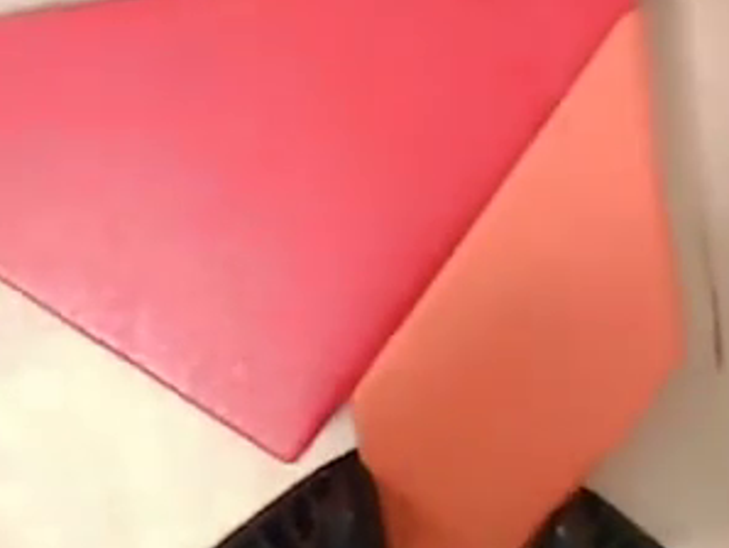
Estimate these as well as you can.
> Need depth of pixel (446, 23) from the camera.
about 112mm
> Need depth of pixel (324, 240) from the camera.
about 118mm
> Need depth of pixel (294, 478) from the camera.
about 129mm
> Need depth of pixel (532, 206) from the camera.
about 113mm
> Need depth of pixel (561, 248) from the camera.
about 114mm
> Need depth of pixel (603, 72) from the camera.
about 109mm
